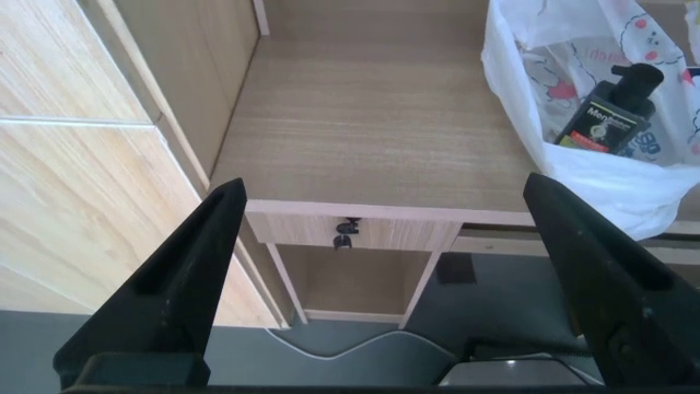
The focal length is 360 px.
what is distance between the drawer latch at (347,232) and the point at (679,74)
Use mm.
Somewhere around 433 millimeters.
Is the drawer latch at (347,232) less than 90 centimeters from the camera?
yes
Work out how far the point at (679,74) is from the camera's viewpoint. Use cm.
I'd estimate 41.8 centimeters.
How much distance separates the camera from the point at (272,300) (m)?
Close to 0.792 meters.
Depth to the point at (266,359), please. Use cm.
It's roughly 97.9 centimeters from the lens.
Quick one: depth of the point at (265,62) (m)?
0.553 meters, roughly.
